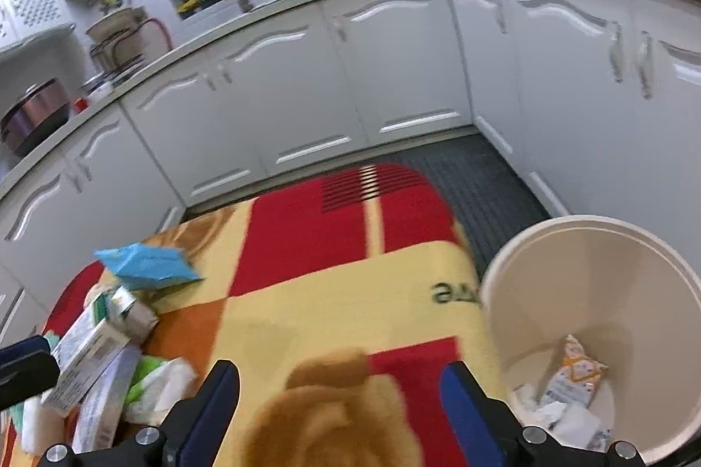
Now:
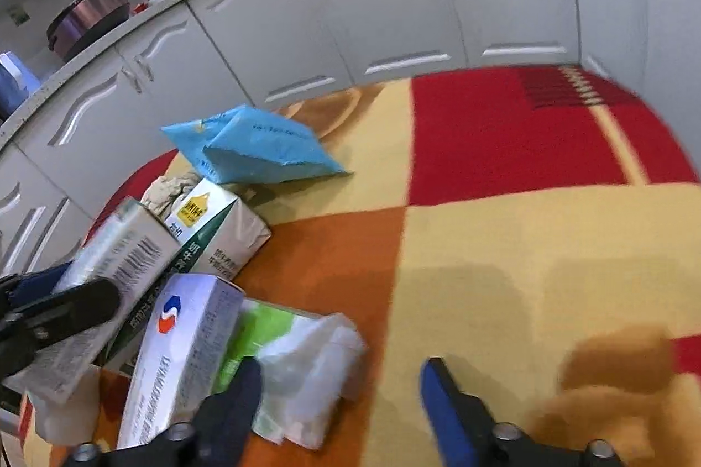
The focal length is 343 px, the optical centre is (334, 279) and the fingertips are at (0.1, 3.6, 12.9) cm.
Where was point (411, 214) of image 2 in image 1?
[229, 302]
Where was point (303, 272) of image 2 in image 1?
[173, 340]
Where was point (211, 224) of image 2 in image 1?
[120, 317]
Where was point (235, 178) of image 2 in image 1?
[136, 287]
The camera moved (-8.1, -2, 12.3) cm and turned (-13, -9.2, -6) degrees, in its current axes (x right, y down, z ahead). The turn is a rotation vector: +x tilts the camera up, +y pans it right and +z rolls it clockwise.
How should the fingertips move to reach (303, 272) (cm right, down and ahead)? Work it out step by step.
Same point in image 1: (173, 340)
Lens distortion: too large to triangulate
Depth by eye ≈ 17.3 cm
Right of the camera = (x − centre x) × depth ÷ focal length = (303 − 334) × 17.3 ÷ 343 = -1.6 cm
Down from the camera = (y − centre y) × depth ÷ focal length = (272 − 279) × 17.3 ÷ 343 = -0.4 cm
From the fingertips = (right, down, depth) − fingertips = (-1.6, -0.4, 17.3) − (0.1, 3.6, 12.9) = (-1.7, -4.0, 4.4) cm
Would closing now pinch that exact spot? no
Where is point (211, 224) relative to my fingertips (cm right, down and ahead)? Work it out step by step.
Same point in image 1: (120, 317)
Lens distortion: too large to triangulate
Depth by eye ≈ 16.6 cm
Right of the camera ≈ -6.3 cm
Down from the camera ≈ -2.8 cm
From the fingertips = (right, down, depth) − fingertips = (-6.3, -2.8, 16.6) − (0.1, 3.6, 12.9) = (-6.4, -6.4, 3.7) cm
Would closing now pinch that exact spot? no
